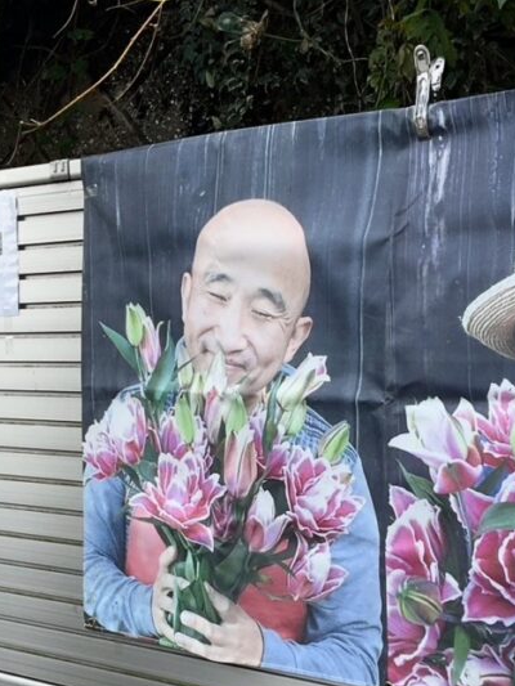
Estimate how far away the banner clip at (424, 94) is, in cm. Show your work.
Edges: (424, 44), (422, 137)
Real span ≈ 21.2 cm
Span in the image = √((424 − 422)² + (137 − 44)²) = 93 px
Focal length ≈ 1000 px
Distance = focal length × real span ÷ span in the image = 1000 × 21.2 ÷ 93 = 228.0 cm
